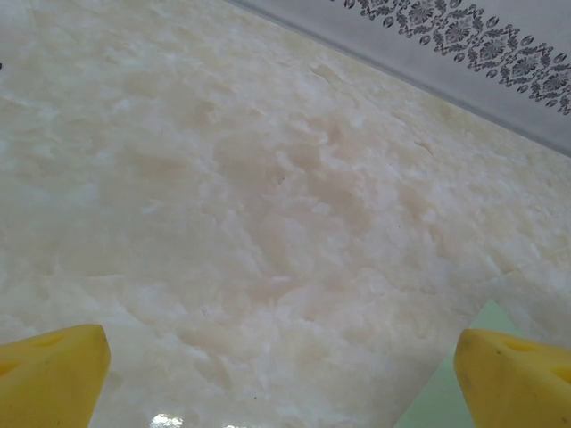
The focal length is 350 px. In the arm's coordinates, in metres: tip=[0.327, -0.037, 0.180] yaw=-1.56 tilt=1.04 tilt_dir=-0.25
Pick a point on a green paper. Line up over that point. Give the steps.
Green paper: at (439, 407)
Where the gripper would land: (177, 388)
Gap right in the image ~ 0.212 m
Gap up in the image ~ -0.008 m
Image right, in the arm's axes = (cos(yaw), sin(yaw)) = (cos(-1.56), sin(-1.56)) = (0.011, -1.000)
Image up, in the arm's axes = (-sin(yaw), cos(yaw)) = (1.000, 0.011)
Move = gap right * image right + gap up * image up = 0.212 * (0.011, -1.000) + (-0.008) * (1.000, 0.011) = (-0.006, -0.212) m
New position = tip + move = (0.327, -0.037) + (-0.006, -0.212) = (0.321, -0.249) m
Distance to move = sqrt((-0.006)**2 + (-0.212)**2) = 0.212 m
Already lined up (within 0.02 m)? 0.212 >= 0.02, so no
